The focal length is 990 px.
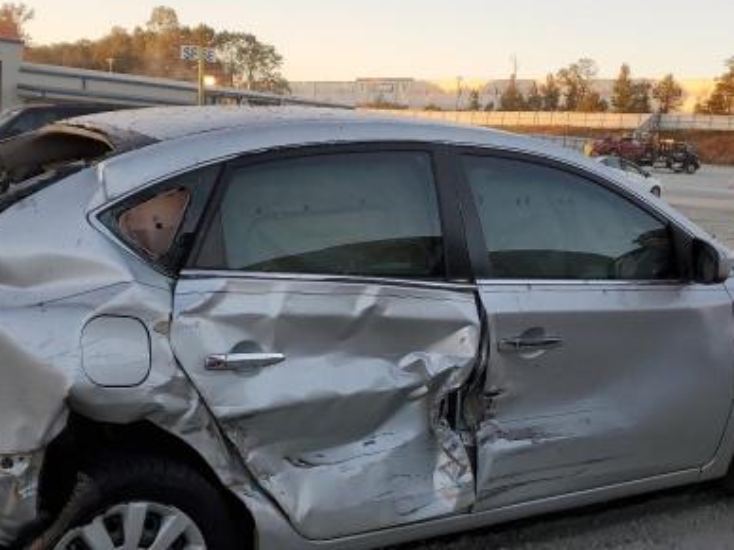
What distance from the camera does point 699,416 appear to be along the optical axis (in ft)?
13.7

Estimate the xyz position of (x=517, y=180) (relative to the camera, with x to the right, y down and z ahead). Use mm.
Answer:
(560, -351, 3796)

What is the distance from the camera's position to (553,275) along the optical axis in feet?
12.3

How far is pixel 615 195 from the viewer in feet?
13.3

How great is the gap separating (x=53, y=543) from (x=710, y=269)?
2799 mm

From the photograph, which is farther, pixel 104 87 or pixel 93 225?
pixel 104 87

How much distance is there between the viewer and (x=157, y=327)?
2.88 metres

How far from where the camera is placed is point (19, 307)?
273 centimetres

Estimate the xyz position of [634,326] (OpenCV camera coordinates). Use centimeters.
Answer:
(104, 20, 393)

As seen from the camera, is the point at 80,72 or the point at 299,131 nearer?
the point at 299,131

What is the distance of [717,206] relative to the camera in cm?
2525

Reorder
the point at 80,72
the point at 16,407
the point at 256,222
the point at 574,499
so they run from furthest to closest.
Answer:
the point at 80,72
the point at 574,499
the point at 256,222
the point at 16,407

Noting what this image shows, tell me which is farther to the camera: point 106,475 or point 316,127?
point 316,127

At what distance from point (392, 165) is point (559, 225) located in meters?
0.74

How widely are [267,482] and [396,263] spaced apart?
870 millimetres

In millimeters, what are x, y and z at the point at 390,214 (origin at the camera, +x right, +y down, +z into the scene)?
(80, -208, 3468)

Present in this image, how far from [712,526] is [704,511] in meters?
0.17

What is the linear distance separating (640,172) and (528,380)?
84.2 feet

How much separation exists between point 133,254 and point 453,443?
131cm

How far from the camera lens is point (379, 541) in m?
3.35

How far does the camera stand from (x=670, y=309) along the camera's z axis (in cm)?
405

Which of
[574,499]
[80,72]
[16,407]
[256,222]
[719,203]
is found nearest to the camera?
[16,407]

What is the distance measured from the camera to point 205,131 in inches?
131
